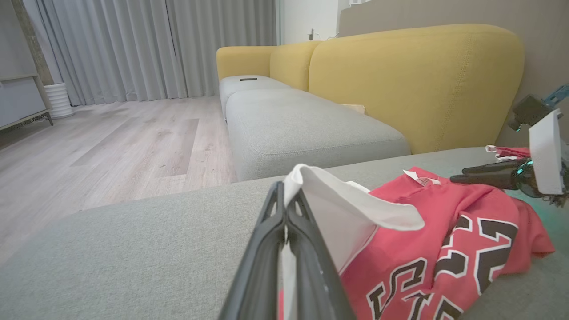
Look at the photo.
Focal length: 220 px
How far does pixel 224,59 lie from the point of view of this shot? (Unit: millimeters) about 2540 millimeters
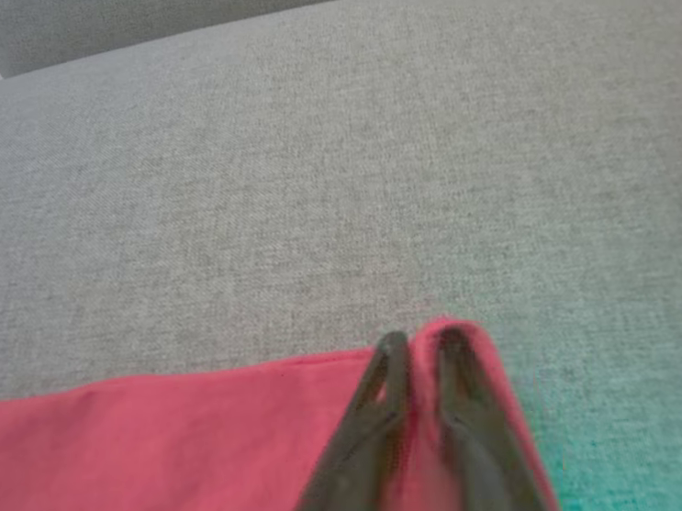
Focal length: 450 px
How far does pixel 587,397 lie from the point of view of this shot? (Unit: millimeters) about 88 millimeters
